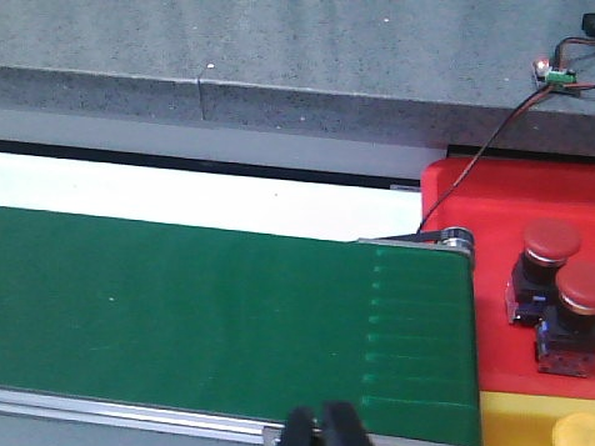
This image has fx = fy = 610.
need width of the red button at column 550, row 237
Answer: Around 0.036 m across.
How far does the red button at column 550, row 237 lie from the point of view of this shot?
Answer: It's 0.410 m away.
